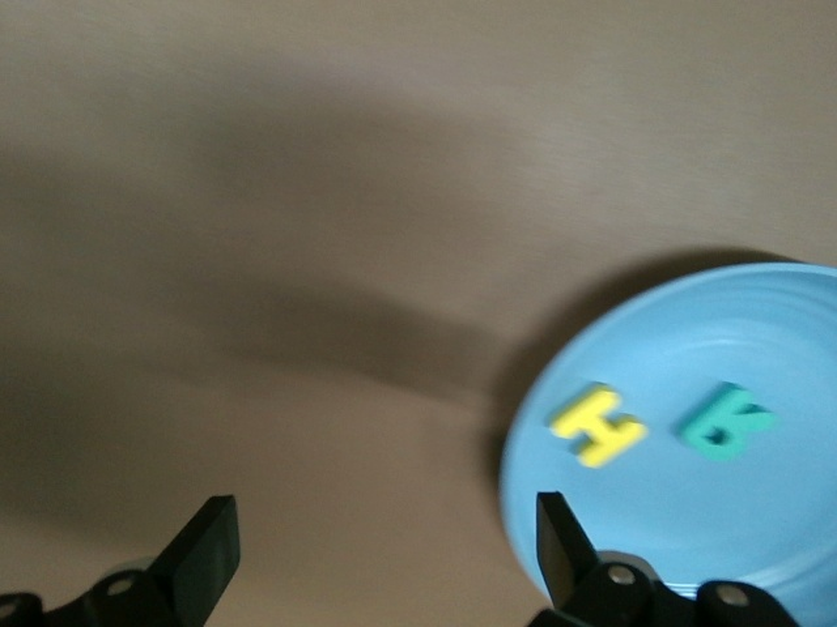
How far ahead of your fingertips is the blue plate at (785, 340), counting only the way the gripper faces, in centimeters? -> About 5.6 centimeters along the axis.
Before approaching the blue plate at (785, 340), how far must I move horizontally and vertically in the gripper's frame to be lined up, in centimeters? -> Go 16.8 centimeters right and 4.3 centimeters up.
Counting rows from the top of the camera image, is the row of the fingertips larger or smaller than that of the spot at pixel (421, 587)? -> The row number is smaller for the fingertips.
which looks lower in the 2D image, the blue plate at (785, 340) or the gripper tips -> The gripper tips are lower in the 2D image.
